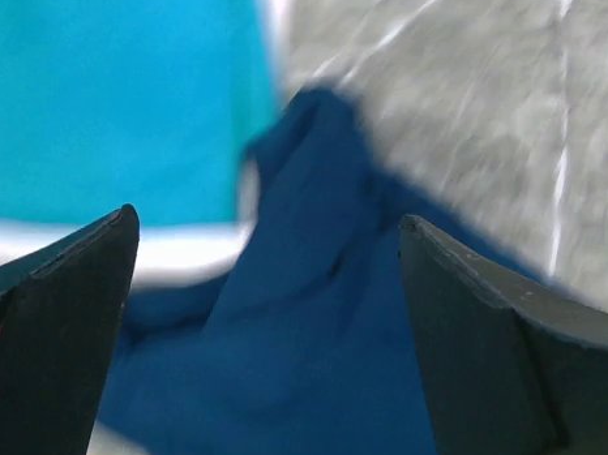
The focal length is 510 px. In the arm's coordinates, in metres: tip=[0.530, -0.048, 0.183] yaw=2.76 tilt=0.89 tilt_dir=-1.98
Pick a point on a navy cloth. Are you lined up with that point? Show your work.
Navy cloth: pixel (273, 368)
Going straight down, the gripper lands at: (269, 200)
Offset right in the picture ≈ 0.003 m
Offset up in the picture ≈ -0.100 m
Picture right, in the arm's axes = (cos(yaw), sin(yaw)) = (cos(2.76), sin(2.76)) = (-0.928, 0.372)
Picture up, in the arm's axes = (-sin(yaw), cos(yaw)) = (-0.372, -0.928)
Move = offset right × picture right + offset up × picture up = 0.003 × (-0.928, 0.372) + (-0.100) × (-0.372, -0.928) = (0.034, 0.094) m
Goal = tip + move = (0.530, -0.048) + (0.034, 0.094) = (0.564, 0.046) m
Distance to move = √(0.034² + 0.094²) = 0.100 m
Lined up (within 0.02 m)? 0.100 ≥ 0.02, so no
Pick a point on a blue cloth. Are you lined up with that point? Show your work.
Blue cloth: pixel (71, 63)
Going straight down, the gripper lands at: (269, 200)
Offset right in the picture ≈ -0.106 m
Offset up in the picture ≈ 0.071 m
Picture right, in the arm's axes = (cos(yaw), sin(yaw)) = (cos(2.76), sin(2.76)) = (-0.928, 0.372)
Picture up, in the arm's axes = (-sin(yaw), cos(yaw)) = (-0.372, -0.928)
Move = offset right × picture right + offset up × picture up = -0.106 × (-0.928, 0.372) + 0.071 × (-0.372, -0.928) = (0.072, -0.105) m
Goal = tip + move = (0.530, -0.048) + (0.072, -0.105) = (0.602, -0.153) m
Distance to move = √(0.072² + (-0.105)²) = 0.127 m
Lined up (within 0.02 m)? 0.127 ≥ 0.02, so no
